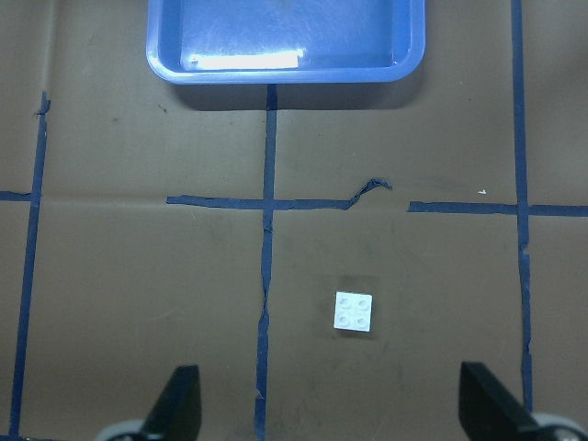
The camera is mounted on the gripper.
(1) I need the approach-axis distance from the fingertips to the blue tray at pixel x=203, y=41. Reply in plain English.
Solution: Ignoring sideways offset, the blue tray at pixel x=203, y=41 is ahead of the fingertips along the gripper's axis by 12.0 inches.
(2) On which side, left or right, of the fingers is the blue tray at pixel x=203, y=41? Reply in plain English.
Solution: Aligning the TCP with the blue tray at pixel x=203, y=41 requires a shift to the left.
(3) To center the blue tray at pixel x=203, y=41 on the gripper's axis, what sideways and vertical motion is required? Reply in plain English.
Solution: The alignment correction needed for the blue tray at pixel x=203, y=41 in the gripper's own frame is 4.3 inches to the left and 8.3 inches up.
